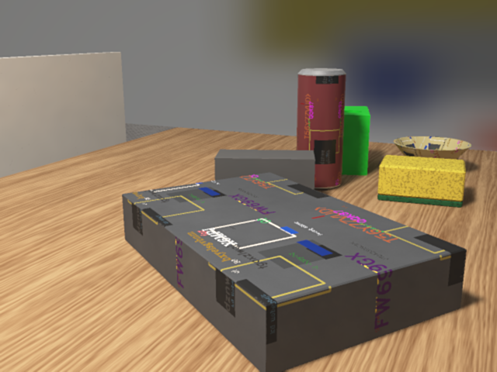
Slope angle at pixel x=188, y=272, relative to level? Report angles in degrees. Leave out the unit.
90
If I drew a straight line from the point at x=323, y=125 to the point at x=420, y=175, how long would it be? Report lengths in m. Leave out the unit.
0.115
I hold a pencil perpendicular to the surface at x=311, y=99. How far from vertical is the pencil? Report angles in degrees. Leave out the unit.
90
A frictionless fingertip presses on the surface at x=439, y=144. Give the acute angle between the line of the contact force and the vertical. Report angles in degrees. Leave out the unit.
50
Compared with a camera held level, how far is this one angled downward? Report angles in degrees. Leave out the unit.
15
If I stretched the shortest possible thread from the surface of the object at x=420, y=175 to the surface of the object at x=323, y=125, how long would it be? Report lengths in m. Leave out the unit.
0.046
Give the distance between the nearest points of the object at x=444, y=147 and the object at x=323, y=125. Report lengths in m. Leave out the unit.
0.099
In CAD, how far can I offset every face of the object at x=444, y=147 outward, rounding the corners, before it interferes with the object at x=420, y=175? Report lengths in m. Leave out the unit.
0.060
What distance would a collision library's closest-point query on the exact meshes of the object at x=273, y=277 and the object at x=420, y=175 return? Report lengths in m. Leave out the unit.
0.123
